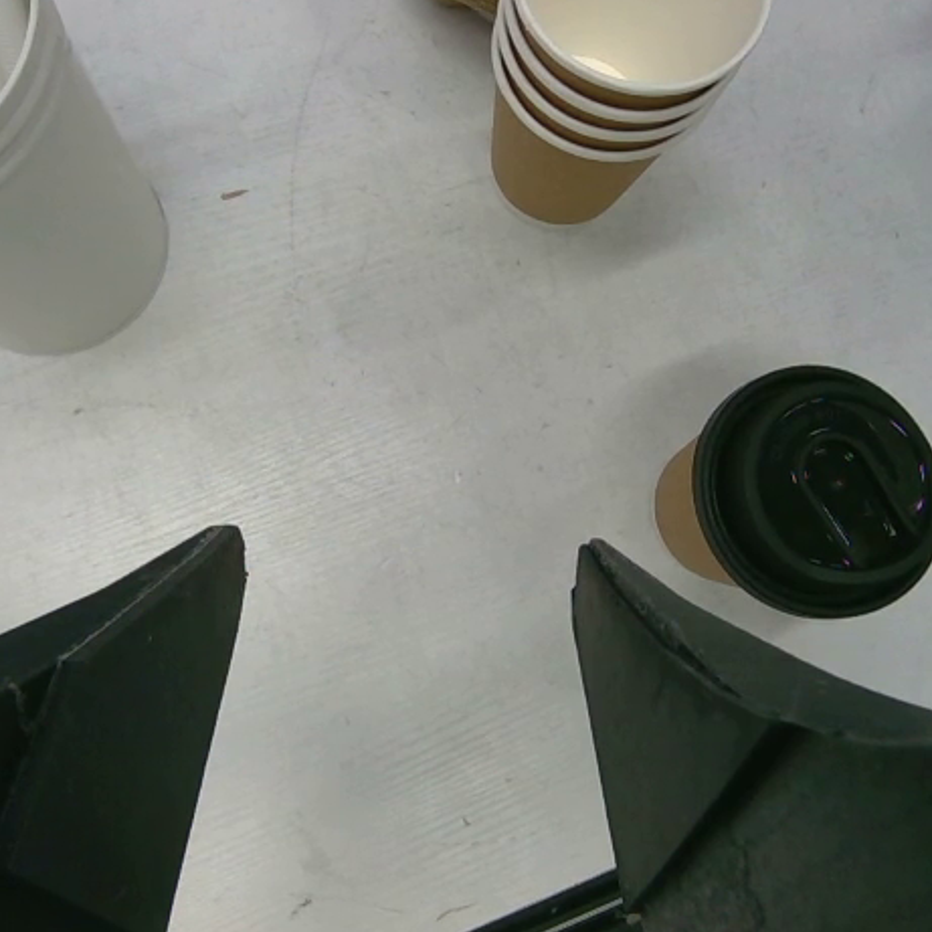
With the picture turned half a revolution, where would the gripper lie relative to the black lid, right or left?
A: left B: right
B
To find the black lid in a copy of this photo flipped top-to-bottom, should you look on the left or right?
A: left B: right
B
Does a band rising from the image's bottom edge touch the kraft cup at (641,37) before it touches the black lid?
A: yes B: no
B
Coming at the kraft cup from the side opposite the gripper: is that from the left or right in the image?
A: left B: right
B
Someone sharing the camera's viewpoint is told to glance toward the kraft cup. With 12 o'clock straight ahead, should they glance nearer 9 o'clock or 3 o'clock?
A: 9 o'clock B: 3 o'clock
B
